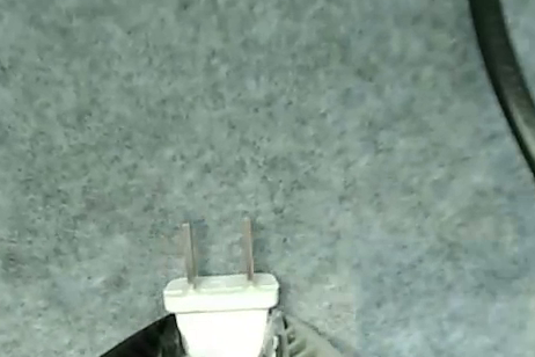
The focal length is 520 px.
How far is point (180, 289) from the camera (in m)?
0.111
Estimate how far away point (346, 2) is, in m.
0.097
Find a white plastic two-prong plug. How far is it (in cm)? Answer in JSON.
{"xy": [221, 311], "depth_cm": 11.2}
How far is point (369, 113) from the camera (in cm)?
10.2
